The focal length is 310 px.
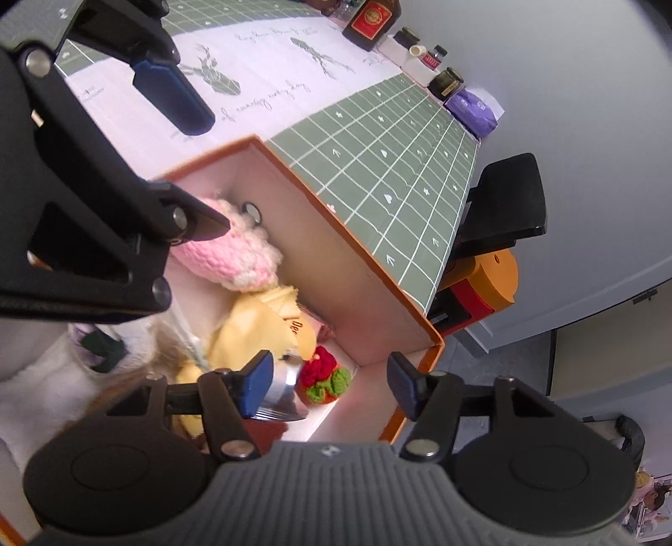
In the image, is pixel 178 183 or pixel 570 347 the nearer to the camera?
pixel 178 183

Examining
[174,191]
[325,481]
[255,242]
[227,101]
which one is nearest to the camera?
[325,481]

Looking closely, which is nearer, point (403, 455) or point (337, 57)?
point (403, 455)

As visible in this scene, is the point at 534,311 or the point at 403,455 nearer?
the point at 403,455

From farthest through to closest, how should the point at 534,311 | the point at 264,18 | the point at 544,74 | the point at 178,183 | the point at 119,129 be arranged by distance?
the point at 534,311
the point at 544,74
the point at 264,18
the point at 119,129
the point at 178,183

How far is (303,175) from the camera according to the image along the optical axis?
381 mm

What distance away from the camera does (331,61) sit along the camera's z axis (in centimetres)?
55.6

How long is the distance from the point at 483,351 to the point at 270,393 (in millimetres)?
1597

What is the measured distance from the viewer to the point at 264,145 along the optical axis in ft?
0.676

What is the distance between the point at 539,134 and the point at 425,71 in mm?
401

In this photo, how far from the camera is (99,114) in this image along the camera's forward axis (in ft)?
0.855

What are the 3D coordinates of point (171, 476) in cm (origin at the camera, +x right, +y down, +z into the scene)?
(-3.0, 3.6, 4.4)

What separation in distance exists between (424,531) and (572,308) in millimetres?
1460

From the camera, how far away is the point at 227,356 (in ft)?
0.678

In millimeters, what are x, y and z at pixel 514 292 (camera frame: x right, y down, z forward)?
(586, 32, 896)

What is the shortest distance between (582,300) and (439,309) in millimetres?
700

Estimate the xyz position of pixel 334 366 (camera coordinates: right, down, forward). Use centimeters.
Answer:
(0.2, 6.9, 25.0)

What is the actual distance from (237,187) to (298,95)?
294 millimetres

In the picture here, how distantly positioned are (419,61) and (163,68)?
890mm

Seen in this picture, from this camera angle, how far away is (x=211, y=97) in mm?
355

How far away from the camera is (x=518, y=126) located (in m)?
0.762

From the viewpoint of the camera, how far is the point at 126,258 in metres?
0.057

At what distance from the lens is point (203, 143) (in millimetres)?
322
